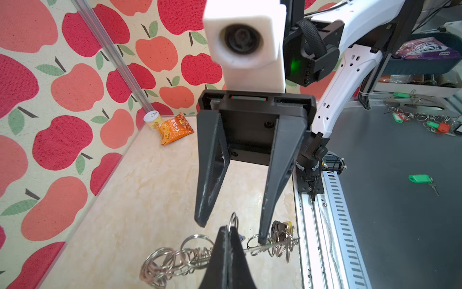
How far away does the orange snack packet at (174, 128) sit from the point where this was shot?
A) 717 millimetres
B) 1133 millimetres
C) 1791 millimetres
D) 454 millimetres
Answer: A
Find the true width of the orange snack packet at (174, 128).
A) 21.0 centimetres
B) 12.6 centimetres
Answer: B
